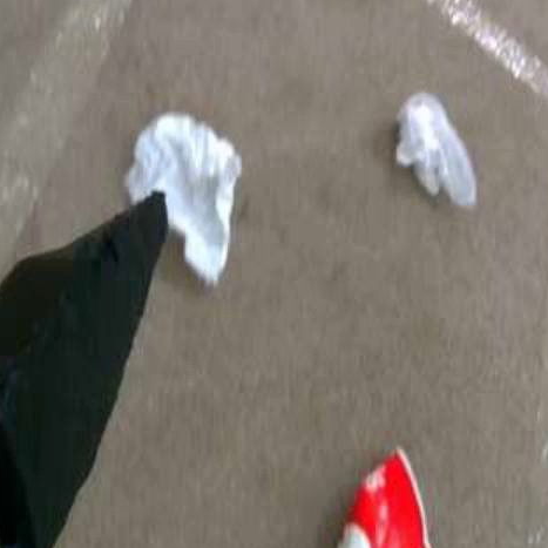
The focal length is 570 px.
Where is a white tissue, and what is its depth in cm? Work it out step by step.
Position in the image: (431, 146)
Opposite edges: (412, 167), (461, 139)
Size in the image = sqrt((461 - 412)^2 + (167 - 139)^2) = 56 px
True size: about 6.1 cm
Distance from the camera = focal length * true size / size in the image = 570 * 6.1 / 56 = 62.1 cm
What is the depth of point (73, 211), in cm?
43.6
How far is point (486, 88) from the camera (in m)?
0.69
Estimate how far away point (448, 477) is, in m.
0.53
